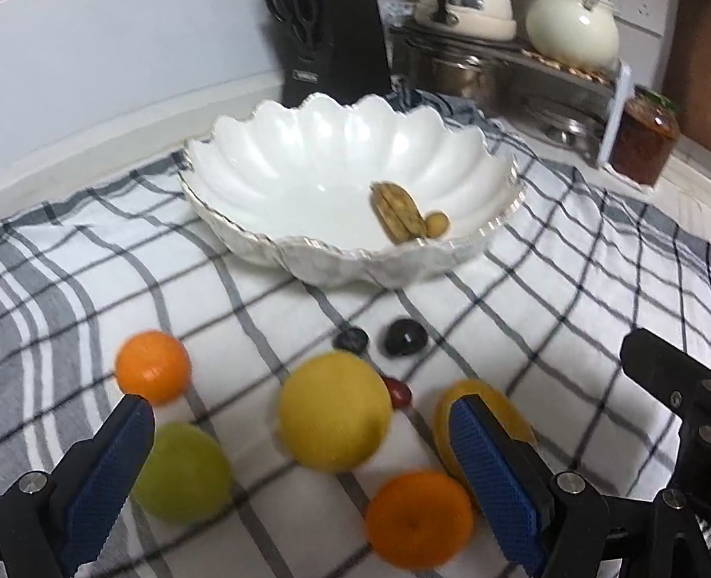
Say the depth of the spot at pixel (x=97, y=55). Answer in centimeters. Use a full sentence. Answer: The depth of the spot at pixel (x=97, y=55) is 34.1 cm.
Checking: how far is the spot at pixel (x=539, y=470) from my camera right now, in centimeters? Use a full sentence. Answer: The depth of the spot at pixel (x=539, y=470) is 7.8 cm.
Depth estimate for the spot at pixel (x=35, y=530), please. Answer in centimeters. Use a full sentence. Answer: In this image, the depth of the spot at pixel (x=35, y=530) is roughly 4.6 cm.
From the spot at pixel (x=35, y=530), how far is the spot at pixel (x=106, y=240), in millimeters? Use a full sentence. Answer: From the spot at pixel (x=35, y=530) to the spot at pixel (x=106, y=240) it is 336 mm.
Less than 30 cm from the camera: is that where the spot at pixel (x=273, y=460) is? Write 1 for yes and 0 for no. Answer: 1
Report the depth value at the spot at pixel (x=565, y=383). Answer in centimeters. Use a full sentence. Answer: The z-distance from the camera to the spot at pixel (x=565, y=383) is 25.1 cm.
